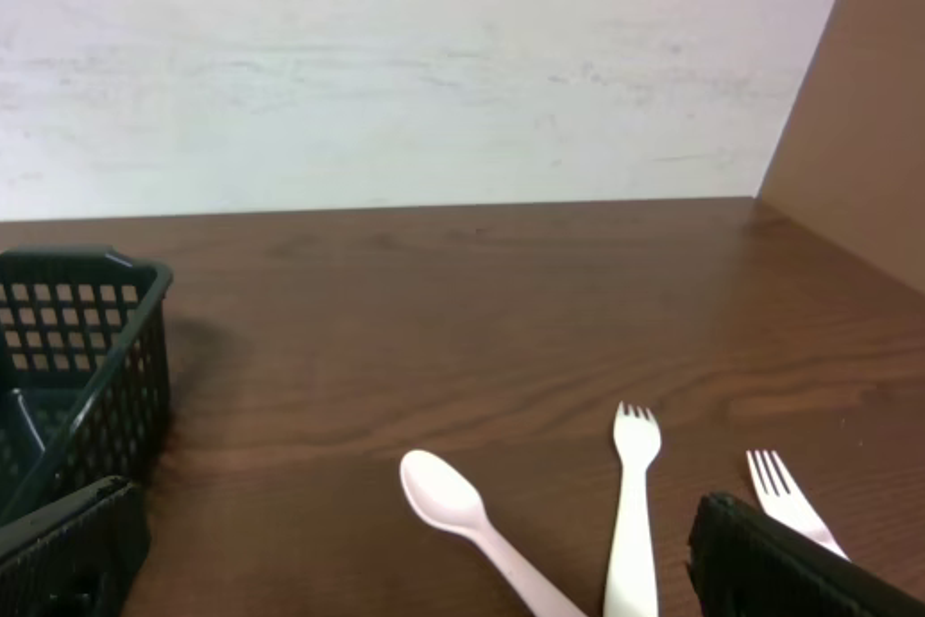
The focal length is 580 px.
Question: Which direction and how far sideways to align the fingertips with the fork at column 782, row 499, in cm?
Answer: From here, 19.1 cm right.

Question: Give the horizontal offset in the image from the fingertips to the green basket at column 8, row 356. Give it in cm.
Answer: 23.5 cm left to line up with the green basket at column 8, row 356.

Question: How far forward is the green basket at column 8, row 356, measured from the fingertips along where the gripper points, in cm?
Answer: That'd be 21.9 cm.

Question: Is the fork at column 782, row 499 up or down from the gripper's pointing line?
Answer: In the gripper's frame, the vertical direction toward the fork at column 782, row 499 is down.

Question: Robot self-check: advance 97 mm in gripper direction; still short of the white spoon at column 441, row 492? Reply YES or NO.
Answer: YES

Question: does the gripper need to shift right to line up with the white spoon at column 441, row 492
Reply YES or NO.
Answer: YES

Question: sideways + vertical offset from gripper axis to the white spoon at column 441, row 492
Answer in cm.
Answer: The in-plane displacement from the gripper axis to the white spoon at column 441, row 492 amounts to 1.3 cm right and 12.8 cm down.

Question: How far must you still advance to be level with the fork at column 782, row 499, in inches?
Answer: The fork at column 782, row 499 is 6.4 in ahead.

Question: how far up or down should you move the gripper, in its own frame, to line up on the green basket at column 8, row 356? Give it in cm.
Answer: The TCP, moving up or down in the gripper frame to center on the green basket at column 8, row 356, needs to go 8.6 cm down.

